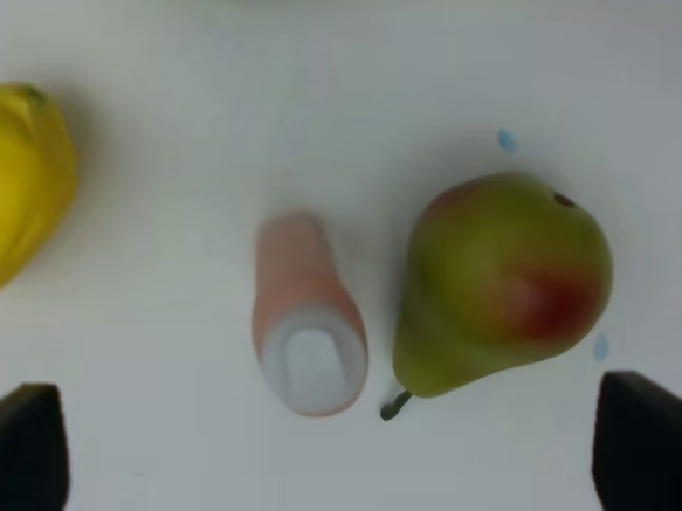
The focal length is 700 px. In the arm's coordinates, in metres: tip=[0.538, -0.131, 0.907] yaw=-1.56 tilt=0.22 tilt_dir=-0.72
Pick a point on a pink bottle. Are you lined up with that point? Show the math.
Pink bottle: at (309, 330)
Going straight down, the gripper lands at: (254, 214)
Error right in the picture ≈ 0.006 m
Error up in the picture ≈ -0.011 m
Picture right, in the arm's axes = (cos(yaw), sin(yaw)) = (cos(-1.56), sin(-1.56)) = (0.011, -1.000)
Picture up, in the arm's axes = (-sin(yaw), cos(yaw)) = (1.000, 0.011)
Move = error right × picture right + error up × picture up = 0.006 × (0.011, -1.000) + (-0.011) × (1.000, 0.011) = (-0.011, -0.006) m
Goal = tip + move = (0.538, -0.131) + (-0.011, -0.006) = (0.527, -0.137) m
Distance to move = √((-0.011)² + (-0.006)²) = 0.013 m
Lined up (within 0.02 m)? 0.013 < 0.02, so yes
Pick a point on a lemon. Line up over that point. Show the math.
Lemon: at (5, 157)
Going straight down, the gripper lands at: (254, 214)
Error right in the picture ≈ -0.081 m
Error up in the picture ≈ 0.032 m
Picture right, in the arm's axes = (cos(yaw), sin(yaw)) = (cos(-1.56), sin(-1.56)) = (0.011, -1.000)
Picture up, in the arm's axes = (-sin(yaw), cos(yaw)) = (1.000, 0.011)
Move = error right × picture right + error up × picture up = -0.081 × (0.011, -1.000) + 0.032 × (1.000, 0.011) = (0.031, 0.081) m
Goal = tip + move = (0.538, -0.131) + (0.031, 0.081) = (0.569, -0.050) m
Distance to move = √(0.031² + 0.081²) = 0.087 m
Lined up already (within 0.02 m)? 0.087 ≥ 0.02, so no
